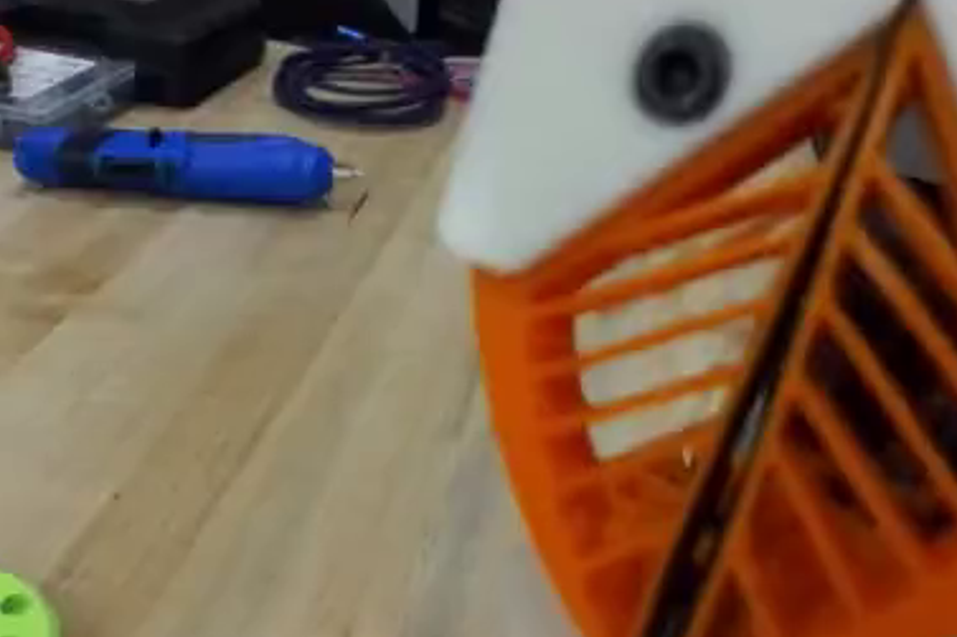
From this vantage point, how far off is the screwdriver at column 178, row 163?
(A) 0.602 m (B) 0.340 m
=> (A) 0.602 m
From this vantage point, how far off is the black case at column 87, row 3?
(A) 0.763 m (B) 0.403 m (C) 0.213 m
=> (A) 0.763 m
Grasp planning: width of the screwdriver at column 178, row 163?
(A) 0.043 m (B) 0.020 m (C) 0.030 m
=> (A) 0.043 m
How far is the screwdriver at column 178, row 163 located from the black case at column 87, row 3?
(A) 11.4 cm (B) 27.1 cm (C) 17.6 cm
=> (B) 27.1 cm
